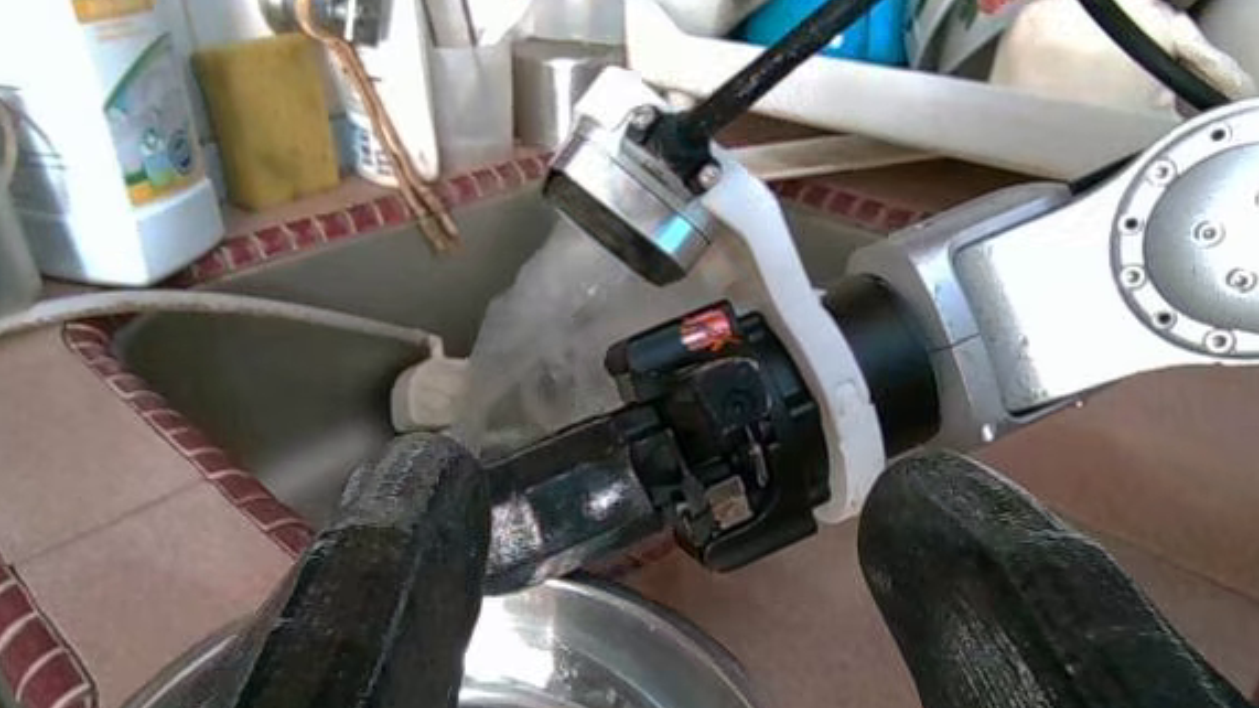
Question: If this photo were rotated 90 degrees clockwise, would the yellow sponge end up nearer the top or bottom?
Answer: top

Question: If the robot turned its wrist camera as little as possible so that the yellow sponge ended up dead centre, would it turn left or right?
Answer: left

